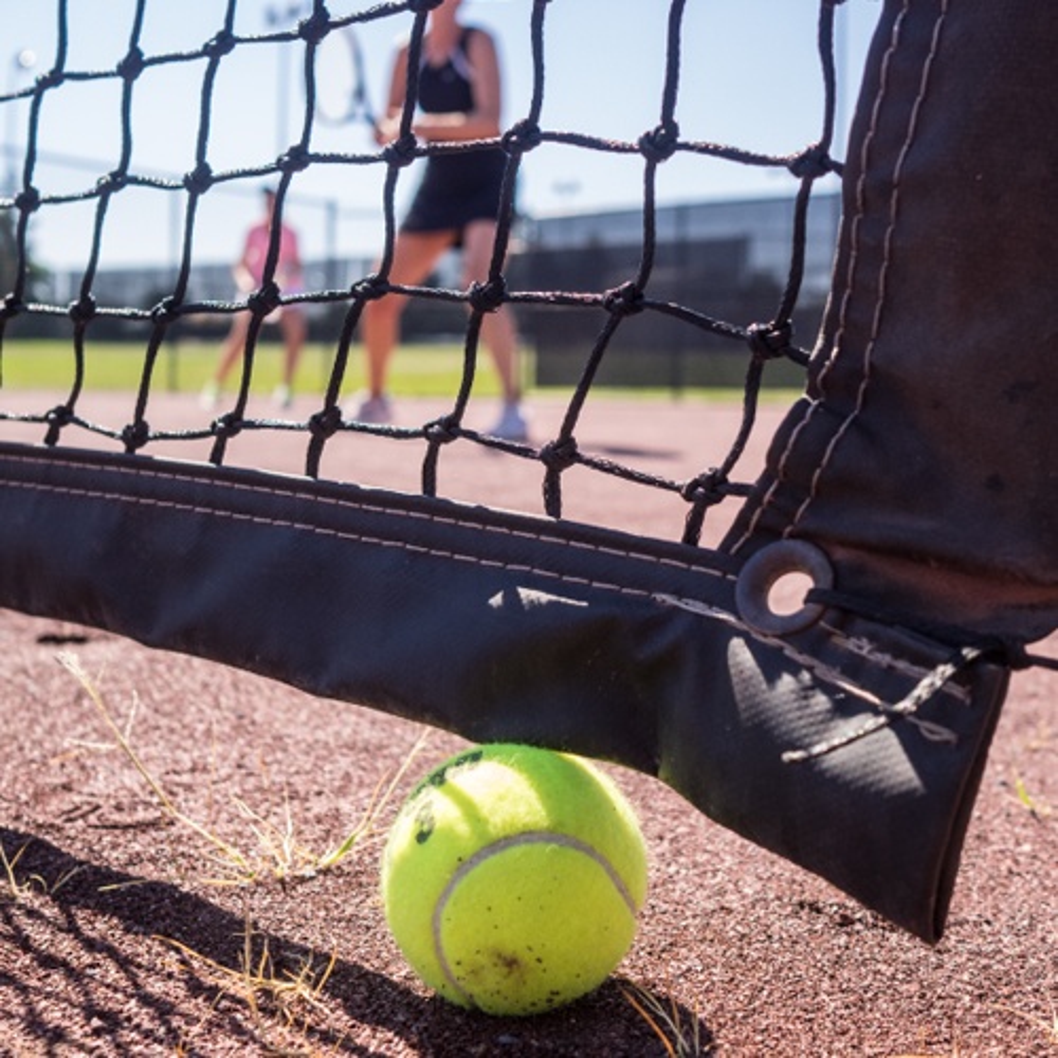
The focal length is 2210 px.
The range from the camera to the metal grommet is 0.547m.
A grasp on the metal grommet requires a jaw opening of about 0.025m.
Side to side, the width of the yellow tennis ball is about 0.067m.
